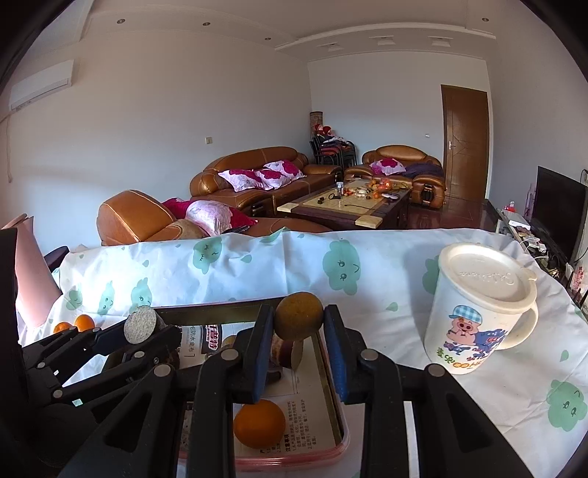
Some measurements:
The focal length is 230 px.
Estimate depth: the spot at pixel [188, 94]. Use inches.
approx. 79.3 inches
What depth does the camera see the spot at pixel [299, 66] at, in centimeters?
approx. 336.4 centimeters
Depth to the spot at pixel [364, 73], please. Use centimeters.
approx. 312.6 centimeters
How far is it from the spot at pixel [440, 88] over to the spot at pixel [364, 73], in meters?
approx. 1.466 meters
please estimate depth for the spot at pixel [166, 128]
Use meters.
approx. 1.970 meters
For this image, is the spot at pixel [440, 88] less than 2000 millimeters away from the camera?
no
